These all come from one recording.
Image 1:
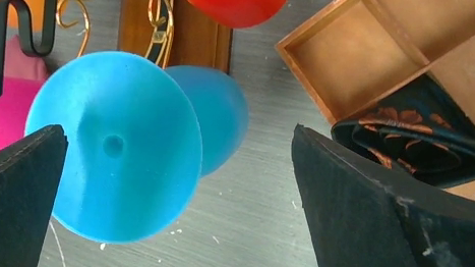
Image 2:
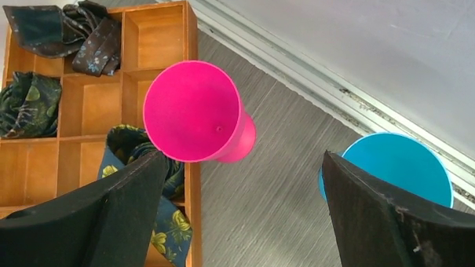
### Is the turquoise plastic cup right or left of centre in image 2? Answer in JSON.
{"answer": "right"}

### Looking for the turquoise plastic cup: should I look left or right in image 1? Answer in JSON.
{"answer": "left"}

